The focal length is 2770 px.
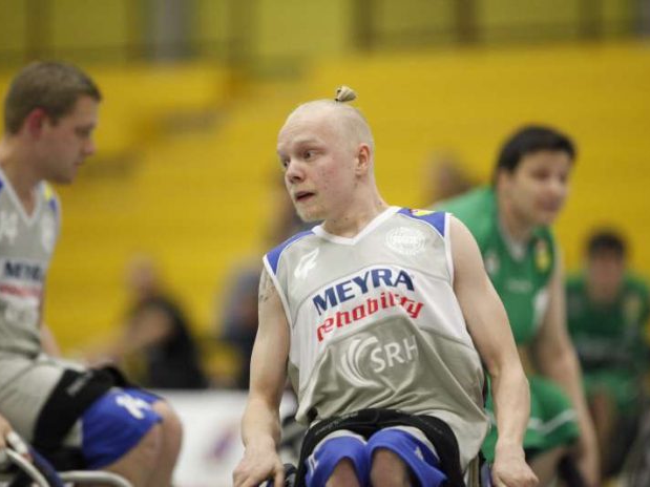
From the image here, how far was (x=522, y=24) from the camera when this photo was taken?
29690mm

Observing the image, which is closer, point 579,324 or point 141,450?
point 141,450

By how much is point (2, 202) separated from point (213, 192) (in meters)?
19.9

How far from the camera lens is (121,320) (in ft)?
76.9

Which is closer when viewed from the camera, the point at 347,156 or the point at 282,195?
the point at 347,156

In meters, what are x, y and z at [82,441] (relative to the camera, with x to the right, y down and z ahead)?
(-0.74, 0.61, 8.47)

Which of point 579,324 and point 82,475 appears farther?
point 579,324

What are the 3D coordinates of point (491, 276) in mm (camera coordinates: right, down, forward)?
(587, 116, 9743)

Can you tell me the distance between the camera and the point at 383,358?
6672 mm

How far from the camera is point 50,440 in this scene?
27.7 ft

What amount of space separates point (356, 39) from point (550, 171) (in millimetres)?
21515

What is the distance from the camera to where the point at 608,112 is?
25.8m

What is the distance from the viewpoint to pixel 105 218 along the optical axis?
95.6ft

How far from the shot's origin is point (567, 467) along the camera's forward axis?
1006cm

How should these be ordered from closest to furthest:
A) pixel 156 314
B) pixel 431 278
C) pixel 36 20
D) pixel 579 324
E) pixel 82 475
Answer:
pixel 431 278, pixel 82 475, pixel 579 324, pixel 156 314, pixel 36 20

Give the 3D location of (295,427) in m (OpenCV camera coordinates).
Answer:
(-0.11, 0.71, 10.64)

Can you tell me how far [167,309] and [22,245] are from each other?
1014 centimetres

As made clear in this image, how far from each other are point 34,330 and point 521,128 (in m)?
2.14

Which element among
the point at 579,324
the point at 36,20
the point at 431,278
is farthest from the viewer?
the point at 36,20

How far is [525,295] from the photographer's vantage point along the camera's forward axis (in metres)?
9.81

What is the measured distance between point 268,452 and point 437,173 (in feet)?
26.3

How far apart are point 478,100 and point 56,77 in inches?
725

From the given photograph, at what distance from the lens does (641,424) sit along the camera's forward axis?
49.4 ft
